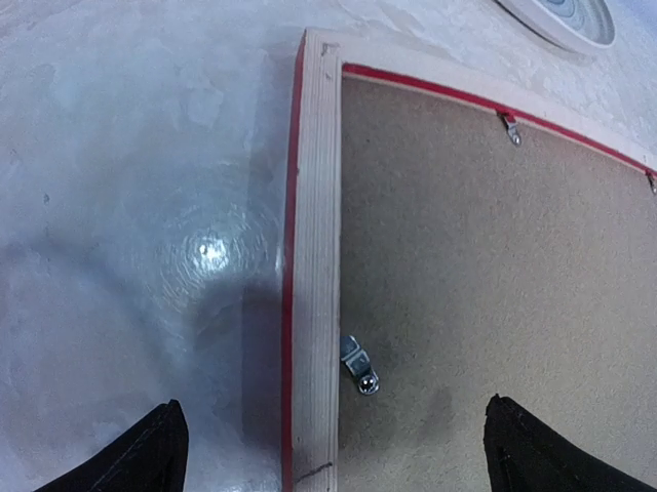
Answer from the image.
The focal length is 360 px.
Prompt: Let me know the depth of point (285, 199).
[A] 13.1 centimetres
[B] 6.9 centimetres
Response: A

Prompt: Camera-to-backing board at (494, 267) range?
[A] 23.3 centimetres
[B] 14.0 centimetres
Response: B

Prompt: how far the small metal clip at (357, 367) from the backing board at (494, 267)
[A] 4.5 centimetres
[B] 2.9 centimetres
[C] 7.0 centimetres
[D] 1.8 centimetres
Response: C

